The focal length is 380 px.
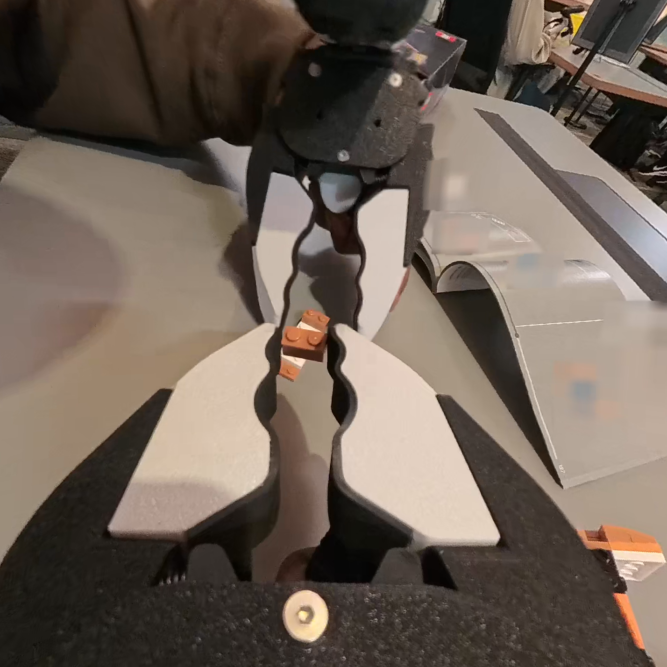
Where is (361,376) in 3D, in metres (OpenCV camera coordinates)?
(0.007, 0.012, 0.102)

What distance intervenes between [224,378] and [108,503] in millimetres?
40

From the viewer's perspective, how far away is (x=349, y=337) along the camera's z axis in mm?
120

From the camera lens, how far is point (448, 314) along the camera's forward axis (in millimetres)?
297

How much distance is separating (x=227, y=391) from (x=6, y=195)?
27.8 cm

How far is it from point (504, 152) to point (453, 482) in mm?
606

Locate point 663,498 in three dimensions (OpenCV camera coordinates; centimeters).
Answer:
(19.7, 10.0, 23.7)

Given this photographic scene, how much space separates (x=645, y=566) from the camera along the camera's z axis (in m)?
0.160

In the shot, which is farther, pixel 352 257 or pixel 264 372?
pixel 352 257

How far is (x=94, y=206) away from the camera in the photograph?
0.267 metres

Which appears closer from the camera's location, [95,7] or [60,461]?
[60,461]

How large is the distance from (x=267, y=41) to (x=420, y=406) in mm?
269

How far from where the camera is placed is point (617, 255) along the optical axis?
1.446 ft

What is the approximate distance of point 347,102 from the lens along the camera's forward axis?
7.79 inches

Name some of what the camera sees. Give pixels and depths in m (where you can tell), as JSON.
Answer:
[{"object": "open instruction booklet", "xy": [561, 365]}, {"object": "brown sleeve", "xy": [100, 50], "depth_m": 0.260}, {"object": "small brown two-by-two brick", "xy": [305, 341], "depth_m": 0.136}]

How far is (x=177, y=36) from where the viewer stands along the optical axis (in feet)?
0.855

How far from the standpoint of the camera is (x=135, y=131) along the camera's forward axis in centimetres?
30.1

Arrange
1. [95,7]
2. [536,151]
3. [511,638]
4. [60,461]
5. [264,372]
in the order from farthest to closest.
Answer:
[536,151] > [95,7] > [60,461] > [264,372] > [511,638]
